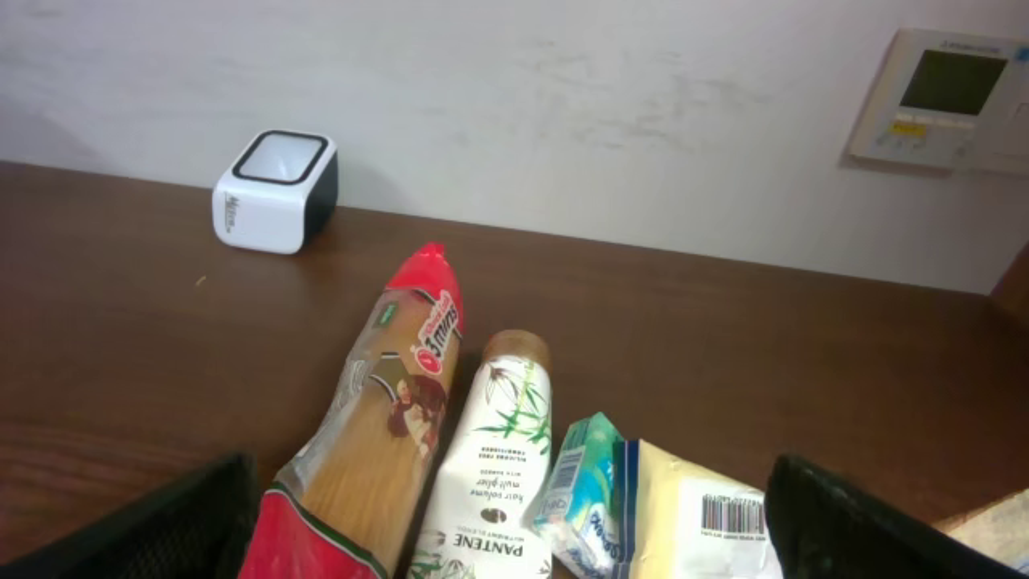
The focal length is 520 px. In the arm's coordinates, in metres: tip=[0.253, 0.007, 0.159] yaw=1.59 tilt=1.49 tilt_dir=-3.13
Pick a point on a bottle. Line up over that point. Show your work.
Bottle: pixel (479, 544)
Where the gripper would land: below the image
Gap right in the image ≈ 0.002 m
Gap up in the image ≈ 0.088 m
Image right, in the arm's axes = (cos(yaw), sin(yaw)) = (cos(1.59), sin(1.59)) = (-0.019, 1.000)
Image up, in the arm's axes = (-sin(yaw), cos(yaw)) = (-1.000, -0.019)
Move = gap right · image right + gap up · image up = 0.002 · (-0.019, 1.000) + 0.088 · (-1.000, -0.019) = (-0.088, 0.000) m
New position = tip + move = (0.253, 0.007) + (-0.088, 0.000) = (0.165, 0.007) m
Length of the move = √((-0.088)² + 0.000²) = 0.088 m
Already lined up (within 0.02 m)? 0.088 ≥ 0.02, so no
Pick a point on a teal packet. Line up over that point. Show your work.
Teal packet: pixel (576, 525)
Where the gripper would land: below the image
Gap right in the image ≈ 0.045 m
Gap up in the image ≈ 0.089 m
Image right, in the arm's axes = (cos(yaw), sin(yaw)) = (cos(1.59), sin(1.59)) = (-0.019, 1.000)
Image up, in the arm's axes = (-sin(yaw), cos(yaw)) = (-1.000, -0.019)
Move = gap right · image right + gap up · image up = 0.045 · (-0.019, 1.000) + 0.089 · (-1.000, -0.019) = (-0.090, 0.043) m
New position = tip + move = (0.253, 0.007) + (-0.090, 0.043) = (0.163, 0.050) m
Length of the move = √((-0.090)² + 0.043²) = 0.100 m
Already lined up (within 0.02 m)? 0.100 ≥ 0.02, so no
